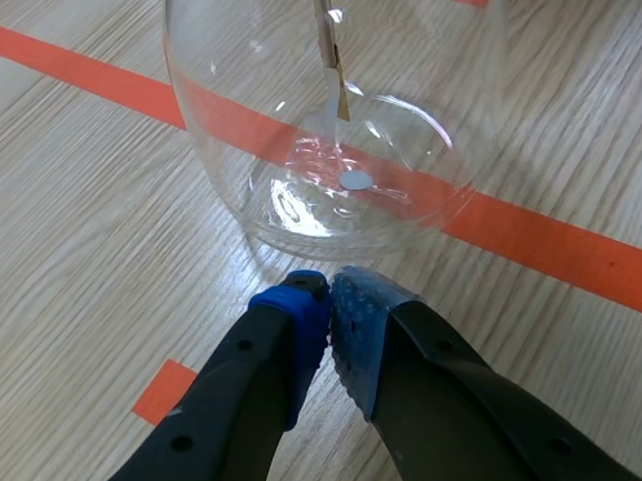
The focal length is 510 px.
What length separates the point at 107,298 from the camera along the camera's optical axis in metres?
0.177

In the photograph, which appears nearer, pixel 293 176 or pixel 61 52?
pixel 293 176

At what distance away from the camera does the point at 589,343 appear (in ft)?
0.457

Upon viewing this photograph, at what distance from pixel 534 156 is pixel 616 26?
7.3cm

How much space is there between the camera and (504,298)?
0.151 meters

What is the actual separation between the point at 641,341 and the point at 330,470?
89 mm

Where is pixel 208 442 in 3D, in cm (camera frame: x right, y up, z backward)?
(-1.5, -2.7, -6.6)

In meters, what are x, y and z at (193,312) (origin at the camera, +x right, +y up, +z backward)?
(-0.043, -0.024, -0.168)

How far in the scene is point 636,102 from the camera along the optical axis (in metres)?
0.183

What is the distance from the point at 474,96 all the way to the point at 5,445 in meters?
0.205

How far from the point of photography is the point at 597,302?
0.477 ft

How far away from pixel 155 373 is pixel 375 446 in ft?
0.239

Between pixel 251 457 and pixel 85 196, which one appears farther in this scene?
pixel 85 196

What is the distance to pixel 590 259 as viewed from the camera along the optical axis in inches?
6.02

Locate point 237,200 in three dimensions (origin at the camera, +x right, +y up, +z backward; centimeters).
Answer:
(-3.2, 1.5, -19.1)

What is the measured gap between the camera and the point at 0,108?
25.8 centimetres

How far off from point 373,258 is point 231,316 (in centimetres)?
5.0

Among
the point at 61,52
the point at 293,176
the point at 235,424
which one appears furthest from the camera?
the point at 61,52

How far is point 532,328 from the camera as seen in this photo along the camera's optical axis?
0.473ft

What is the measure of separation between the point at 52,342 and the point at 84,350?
1.5 cm

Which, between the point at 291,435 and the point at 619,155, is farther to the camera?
the point at 619,155

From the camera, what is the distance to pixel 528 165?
0.577 ft

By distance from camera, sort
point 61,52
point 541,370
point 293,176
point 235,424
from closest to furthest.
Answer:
point 235,424 < point 541,370 < point 293,176 < point 61,52
